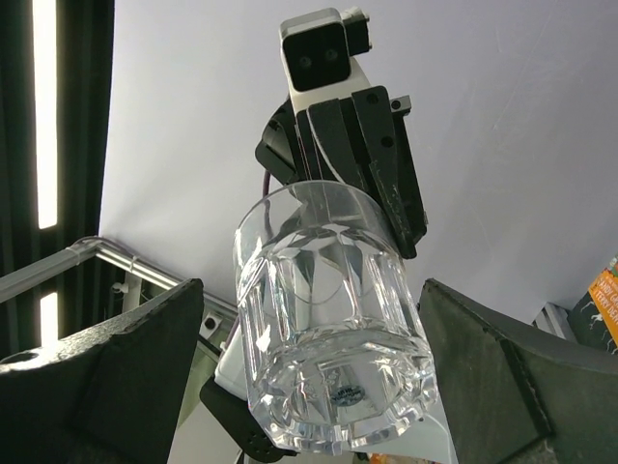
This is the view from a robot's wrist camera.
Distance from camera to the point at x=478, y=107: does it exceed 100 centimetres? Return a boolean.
false

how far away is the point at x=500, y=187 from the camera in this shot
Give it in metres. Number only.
0.592

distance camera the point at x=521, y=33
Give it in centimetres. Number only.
51.0

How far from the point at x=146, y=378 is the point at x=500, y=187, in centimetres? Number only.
61.0

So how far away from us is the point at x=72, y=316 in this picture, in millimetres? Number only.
2649

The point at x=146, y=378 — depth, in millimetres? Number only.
99

